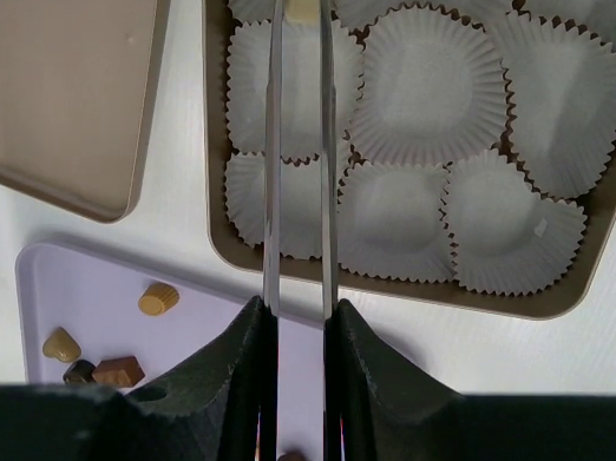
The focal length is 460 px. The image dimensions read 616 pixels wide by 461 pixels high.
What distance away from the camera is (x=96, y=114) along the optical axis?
287 mm

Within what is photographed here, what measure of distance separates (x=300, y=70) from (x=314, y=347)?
178 mm

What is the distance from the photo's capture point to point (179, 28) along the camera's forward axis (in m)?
0.257

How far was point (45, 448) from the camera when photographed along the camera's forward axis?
31 mm

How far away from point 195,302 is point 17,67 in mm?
185

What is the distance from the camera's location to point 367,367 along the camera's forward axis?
0.297 feet

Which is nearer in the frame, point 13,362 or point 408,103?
point 408,103

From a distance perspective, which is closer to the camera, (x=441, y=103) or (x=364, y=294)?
(x=441, y=103)

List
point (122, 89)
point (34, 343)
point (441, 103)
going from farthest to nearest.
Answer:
point (34, 343) → point (122, 89) → point (441, 103)

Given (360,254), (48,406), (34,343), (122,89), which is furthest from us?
(34,343)

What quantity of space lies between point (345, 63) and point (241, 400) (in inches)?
6.95

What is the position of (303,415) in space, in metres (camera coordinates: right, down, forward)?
(-0.003, 0.138, 0.339)

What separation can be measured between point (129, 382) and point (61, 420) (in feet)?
1.157

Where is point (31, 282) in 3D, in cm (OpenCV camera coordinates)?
(-21.1, 4.0, 34.9)

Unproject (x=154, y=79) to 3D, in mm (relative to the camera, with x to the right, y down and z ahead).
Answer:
(-88, -87, 268)

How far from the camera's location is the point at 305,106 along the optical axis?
0.245 metres

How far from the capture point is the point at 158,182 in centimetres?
29.6

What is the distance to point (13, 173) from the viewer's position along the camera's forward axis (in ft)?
1.047

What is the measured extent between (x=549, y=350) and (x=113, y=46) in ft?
1.035

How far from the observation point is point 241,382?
84 mm

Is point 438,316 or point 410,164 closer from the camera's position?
point 410,164

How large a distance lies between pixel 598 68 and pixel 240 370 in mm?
202

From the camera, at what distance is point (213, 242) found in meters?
0.236
